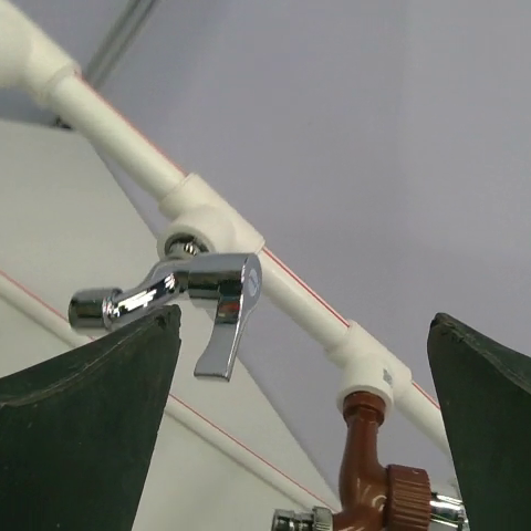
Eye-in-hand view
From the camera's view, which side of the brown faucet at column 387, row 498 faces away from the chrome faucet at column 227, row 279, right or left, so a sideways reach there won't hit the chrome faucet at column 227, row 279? Right
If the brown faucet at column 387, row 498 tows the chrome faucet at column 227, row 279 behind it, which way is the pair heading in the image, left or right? Right
